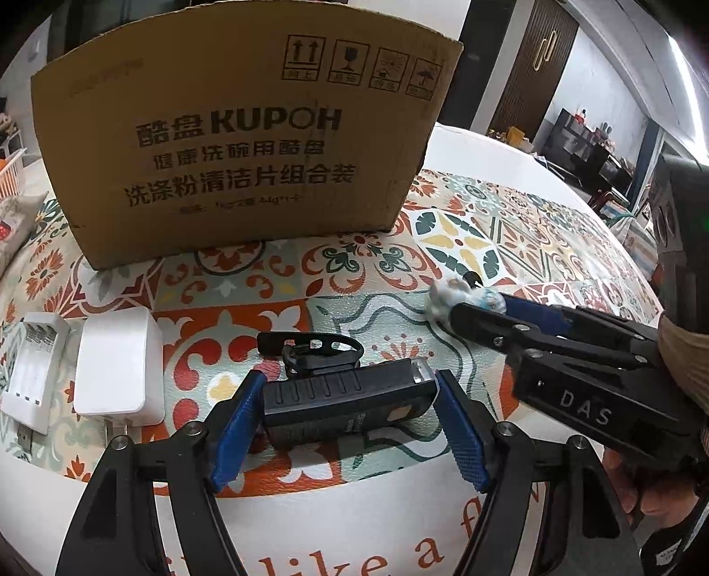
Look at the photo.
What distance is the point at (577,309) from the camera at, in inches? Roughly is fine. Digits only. 5
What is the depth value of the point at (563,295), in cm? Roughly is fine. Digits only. 22
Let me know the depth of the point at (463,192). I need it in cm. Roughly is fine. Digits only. 30
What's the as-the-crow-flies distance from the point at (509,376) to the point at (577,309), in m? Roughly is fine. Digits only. 0.06
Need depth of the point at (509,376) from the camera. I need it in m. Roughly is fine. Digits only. 0.15
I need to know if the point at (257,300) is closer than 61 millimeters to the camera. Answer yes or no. no
